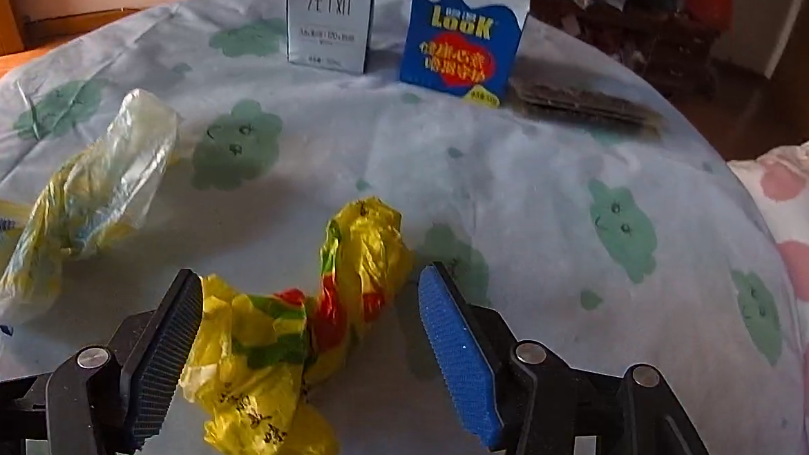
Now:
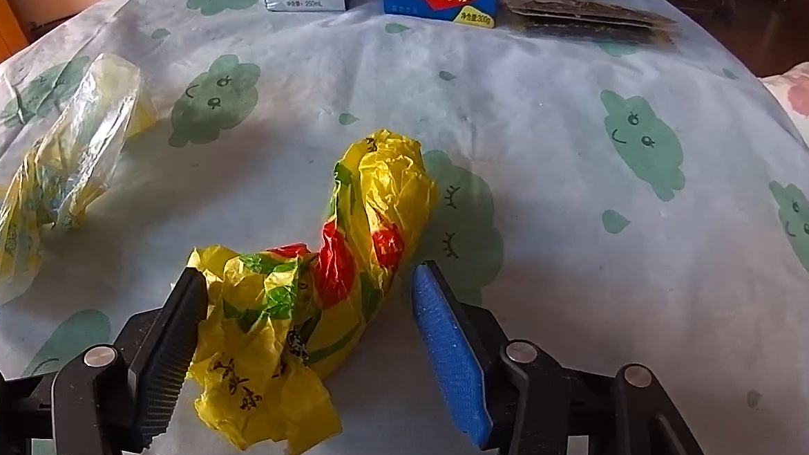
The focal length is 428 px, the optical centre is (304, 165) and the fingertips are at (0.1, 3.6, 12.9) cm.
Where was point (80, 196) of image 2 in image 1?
[110, 231]
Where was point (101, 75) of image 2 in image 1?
[137, 113]
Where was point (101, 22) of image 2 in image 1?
[122, 46]
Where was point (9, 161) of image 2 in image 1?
[22, 176]
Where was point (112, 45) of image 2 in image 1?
[136, 74]
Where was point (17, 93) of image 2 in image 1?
[32, 105]
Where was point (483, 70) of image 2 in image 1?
[487, 151]
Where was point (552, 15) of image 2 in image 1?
[554, 103]
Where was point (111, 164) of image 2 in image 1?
[143, 205]
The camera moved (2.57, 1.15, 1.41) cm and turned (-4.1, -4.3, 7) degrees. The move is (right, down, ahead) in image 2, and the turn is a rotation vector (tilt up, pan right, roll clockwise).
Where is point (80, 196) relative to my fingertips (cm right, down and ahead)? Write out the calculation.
Same point in image 1: (110, 231)
Lens distortion: too large to triangulate
Estimated depth ≈ 15.2 cm
Right of the camera ≈ -8.9 cm
Down from the camera ≈ 1.2 cm
Offset = (right, down, depth) − fingertips = (-8.9, 1.2, 15.2) − (0.1, 3.6, 12.9) = (-9.0, -2.4, 2.3) cm
Would the fingertips close on that exact spot? no
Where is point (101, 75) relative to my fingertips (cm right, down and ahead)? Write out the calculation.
Same point in image 1: (137, 113)
Lens distortion: too large to triangulate
Estimated depth ≈ 17.1 cm
Right of the camera ≈ -9.0 cm
Down from the camera ≈ -4.0 cm
Offset = (right, down, depth) − fingertips = (-9.0, -4.0, 17.1) − (0.1, 3.6, 12.9) = (-9.1, -7.6, 4.2) cm
Would the fingertips close on that exact spot? no
